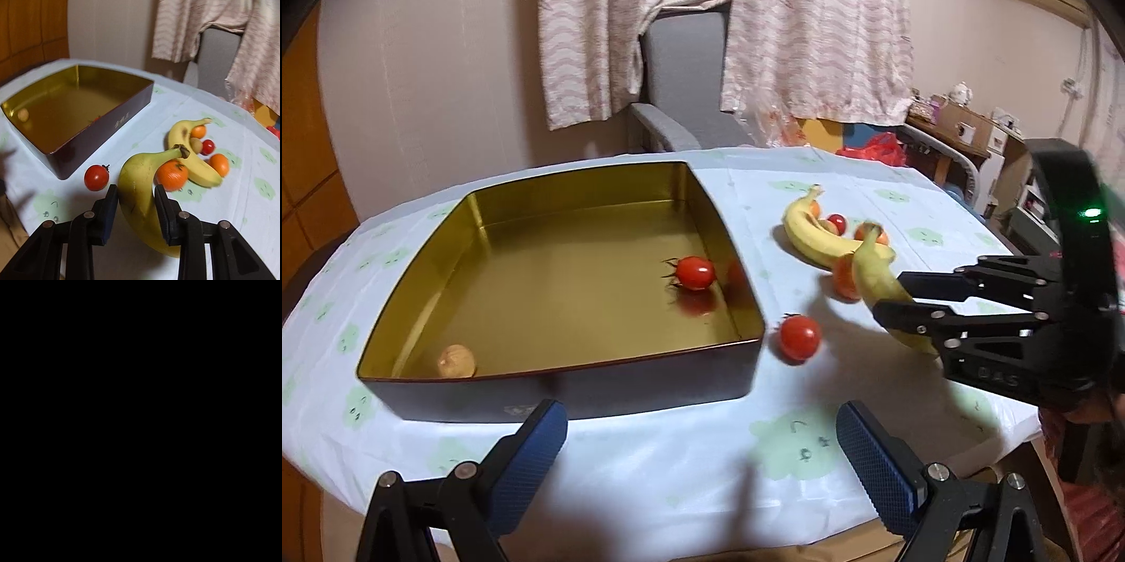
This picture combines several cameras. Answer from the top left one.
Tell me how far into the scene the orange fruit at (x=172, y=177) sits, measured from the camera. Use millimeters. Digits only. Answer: 151
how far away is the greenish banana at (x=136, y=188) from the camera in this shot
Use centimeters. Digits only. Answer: 10
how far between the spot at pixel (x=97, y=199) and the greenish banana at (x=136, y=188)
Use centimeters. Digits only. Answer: 7
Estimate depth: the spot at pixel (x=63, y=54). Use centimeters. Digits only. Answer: 130
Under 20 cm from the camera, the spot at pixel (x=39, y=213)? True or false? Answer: true
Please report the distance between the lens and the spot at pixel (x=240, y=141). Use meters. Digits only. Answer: 0.26
